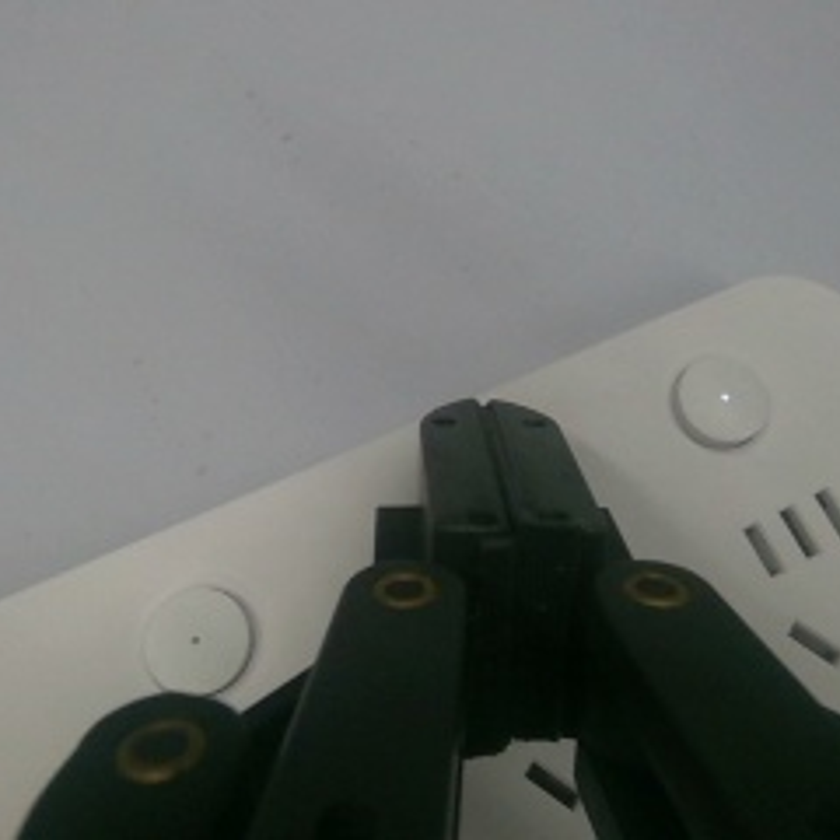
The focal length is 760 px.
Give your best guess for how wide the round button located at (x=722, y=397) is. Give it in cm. 1.5 centimeters.
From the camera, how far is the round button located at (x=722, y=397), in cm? 11.5 centimeters.
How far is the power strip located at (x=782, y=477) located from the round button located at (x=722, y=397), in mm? 15 millimeters.
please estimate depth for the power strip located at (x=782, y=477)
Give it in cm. 11.3 centimeters.
